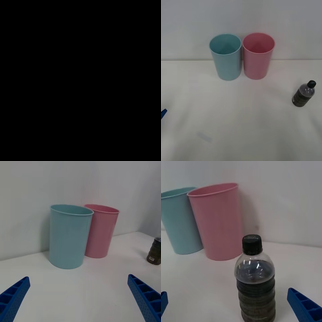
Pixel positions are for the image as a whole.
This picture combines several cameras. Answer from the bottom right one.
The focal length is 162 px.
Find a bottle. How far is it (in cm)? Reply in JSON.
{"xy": [256, 293], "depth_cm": 26.3}
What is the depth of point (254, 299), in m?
0.27
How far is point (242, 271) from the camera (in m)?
0.26
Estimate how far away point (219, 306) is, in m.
0.37
